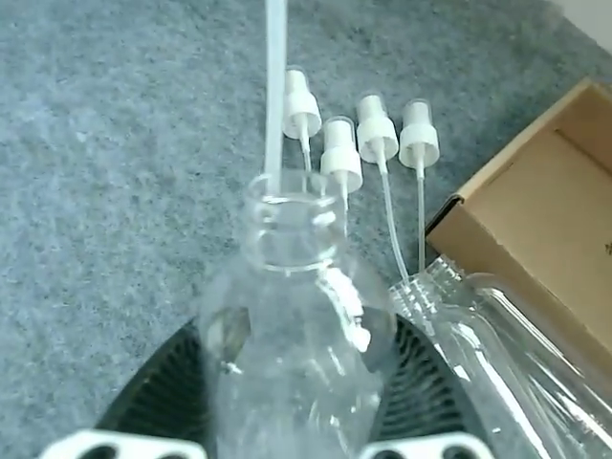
Is the spot at pixel (535, 376) less than 13 centimetres out from the lens? Return a boolean.
false
Q: distance between the spot at pixel (535, 376) and the spot at pixel (180, 432)? (in cm) Digits only.
17.8
Please tell me whether the spot at pixel (592, 285) or the spot at pixel (180, 432) is farther from the camera.
spot at pixel (592, 285)
How far away does the spot at pixel (75, 340) sit from the point where this was shot? (in cm) Digits only.
18.0
Quick one: depth of the spot at pixel (127, 96)? (in cm) Digits only.
24.5
